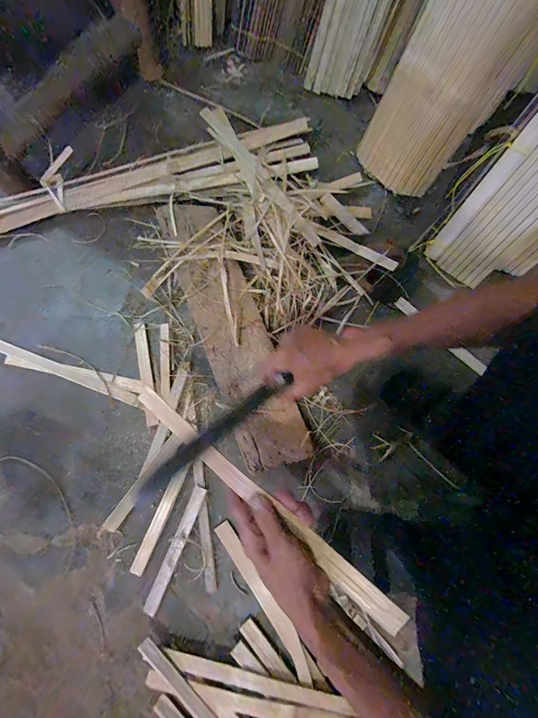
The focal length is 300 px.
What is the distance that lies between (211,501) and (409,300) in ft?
1.71

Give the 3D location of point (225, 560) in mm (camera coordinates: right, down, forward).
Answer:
(-72, 338, 509)

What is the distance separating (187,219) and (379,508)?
2.110 feet

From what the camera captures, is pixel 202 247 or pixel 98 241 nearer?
pixel 202 247

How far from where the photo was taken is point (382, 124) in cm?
68.3

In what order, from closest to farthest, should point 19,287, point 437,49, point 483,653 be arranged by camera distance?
point 483,653
point 437,49
point 19,287

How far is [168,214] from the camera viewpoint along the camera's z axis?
0.60 metres

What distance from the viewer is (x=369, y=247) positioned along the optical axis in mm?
602

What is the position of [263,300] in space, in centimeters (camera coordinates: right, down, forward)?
(-1.0, -11.0, 57.0)

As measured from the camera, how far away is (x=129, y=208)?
25.93 inches

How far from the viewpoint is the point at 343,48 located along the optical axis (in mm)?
663

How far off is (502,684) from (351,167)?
3.089 feet

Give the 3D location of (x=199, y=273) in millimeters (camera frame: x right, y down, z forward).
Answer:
(-129, -161, 569)

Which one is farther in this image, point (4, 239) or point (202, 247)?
point (4, 239)

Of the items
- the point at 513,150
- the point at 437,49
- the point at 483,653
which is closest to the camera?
the point at 483,653

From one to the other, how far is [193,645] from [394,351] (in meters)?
0.59

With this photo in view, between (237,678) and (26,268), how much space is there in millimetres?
829

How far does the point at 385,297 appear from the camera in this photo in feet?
1.95

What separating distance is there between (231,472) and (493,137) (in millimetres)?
801

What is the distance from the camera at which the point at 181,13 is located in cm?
73.6

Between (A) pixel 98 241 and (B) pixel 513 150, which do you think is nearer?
(B) pixel 513 150

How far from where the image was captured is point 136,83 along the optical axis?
69.8 centimetres

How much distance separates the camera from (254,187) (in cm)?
59.6
